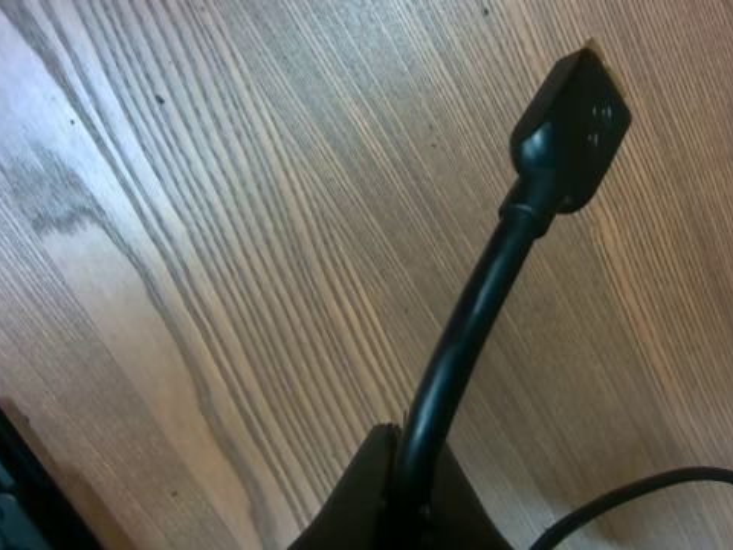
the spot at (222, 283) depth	28.3 centimeters
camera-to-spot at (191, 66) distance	26.0 centimeters
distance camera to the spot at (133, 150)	27.4 centimeters
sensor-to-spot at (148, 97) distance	26.7 centimeters
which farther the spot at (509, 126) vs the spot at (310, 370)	the spot at (310, 370)
